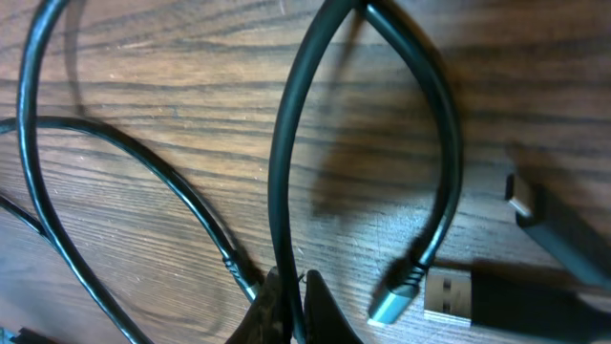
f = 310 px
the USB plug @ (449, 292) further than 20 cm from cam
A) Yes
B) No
B

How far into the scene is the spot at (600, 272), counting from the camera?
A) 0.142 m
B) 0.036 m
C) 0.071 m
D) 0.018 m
C

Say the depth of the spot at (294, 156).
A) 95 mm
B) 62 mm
A

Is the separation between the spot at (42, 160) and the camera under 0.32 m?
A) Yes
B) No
A

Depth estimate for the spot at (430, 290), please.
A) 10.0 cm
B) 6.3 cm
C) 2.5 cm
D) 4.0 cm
A

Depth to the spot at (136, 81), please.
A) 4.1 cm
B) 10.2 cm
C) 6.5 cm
B

